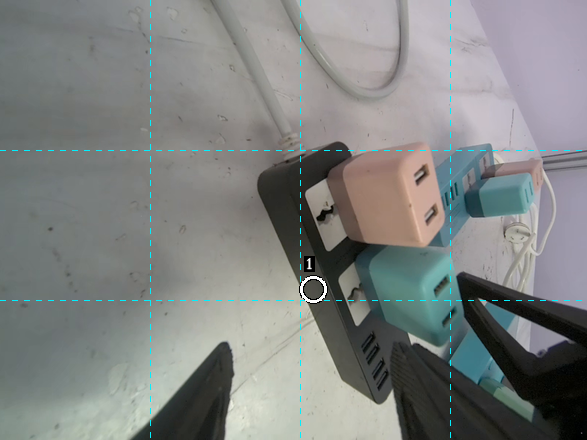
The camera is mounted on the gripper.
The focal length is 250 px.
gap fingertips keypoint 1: 2.1 inches
